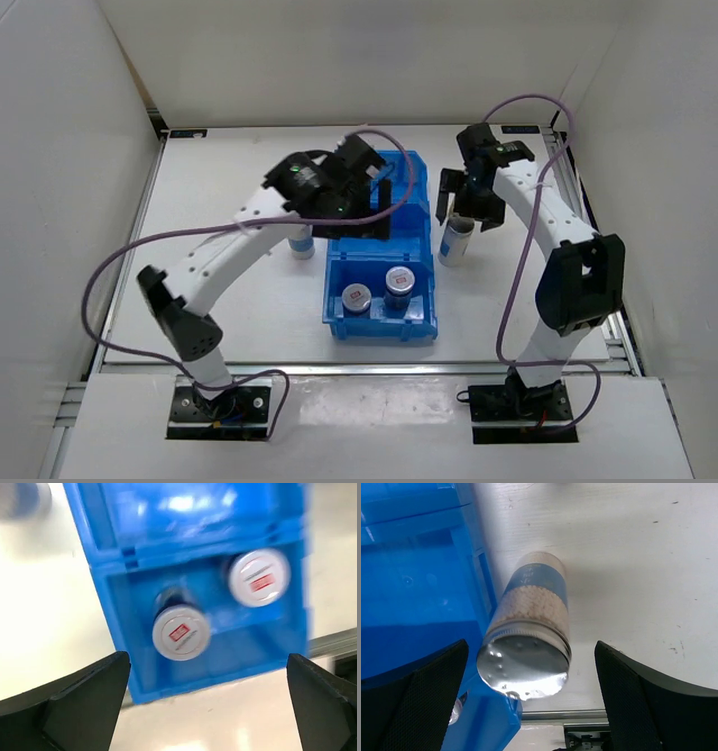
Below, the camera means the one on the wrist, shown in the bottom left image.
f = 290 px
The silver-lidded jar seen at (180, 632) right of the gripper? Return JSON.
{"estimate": false}

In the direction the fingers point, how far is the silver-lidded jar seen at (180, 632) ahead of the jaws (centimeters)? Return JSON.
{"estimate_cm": 10.3}

